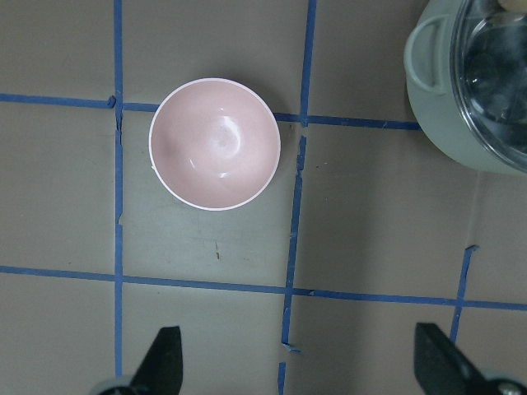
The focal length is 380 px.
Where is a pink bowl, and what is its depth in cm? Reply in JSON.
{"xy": [215, 137], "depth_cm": 48.9}
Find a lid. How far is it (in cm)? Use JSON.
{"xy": [489, 43], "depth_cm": 42.6}
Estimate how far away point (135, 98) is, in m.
0.489
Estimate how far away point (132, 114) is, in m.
0.493
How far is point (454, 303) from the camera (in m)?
0.534
